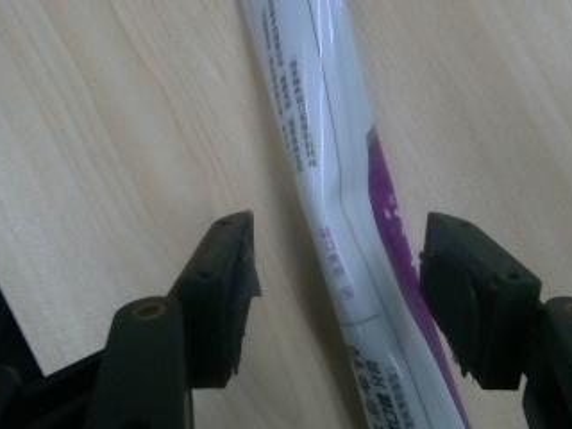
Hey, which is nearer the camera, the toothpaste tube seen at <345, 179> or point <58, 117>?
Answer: the toothpaste tube seen at <345, 179>
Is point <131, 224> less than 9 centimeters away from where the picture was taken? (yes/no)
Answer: no
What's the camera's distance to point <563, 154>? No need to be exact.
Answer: 15 centimeters
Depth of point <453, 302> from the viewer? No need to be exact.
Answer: 8 centimeters
